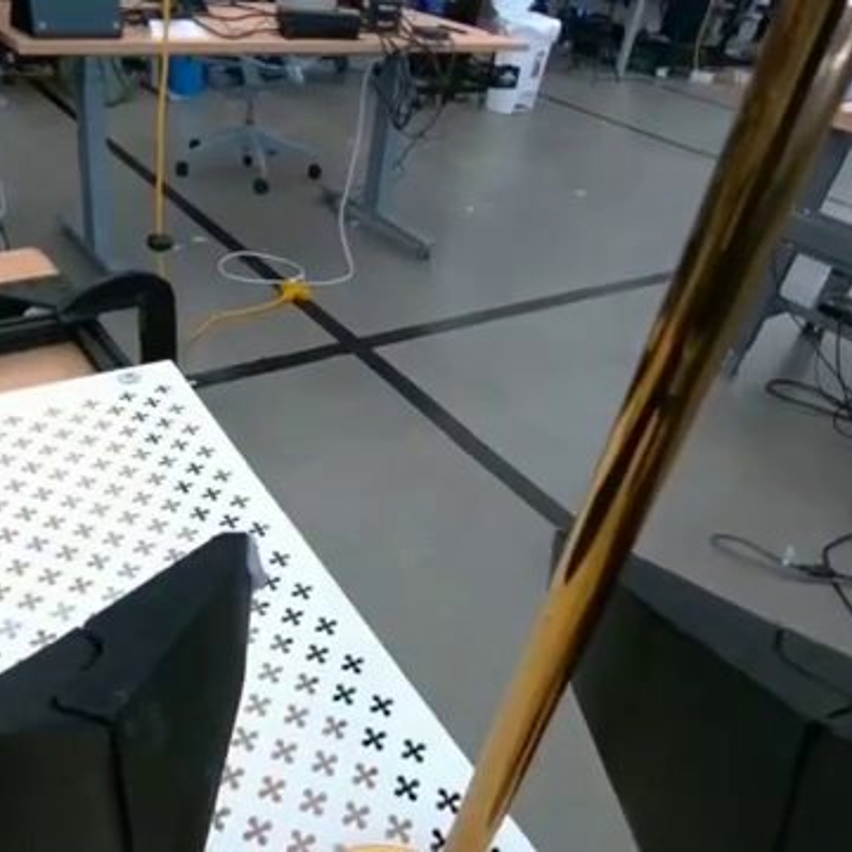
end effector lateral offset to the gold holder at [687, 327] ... 0.02 m to the right
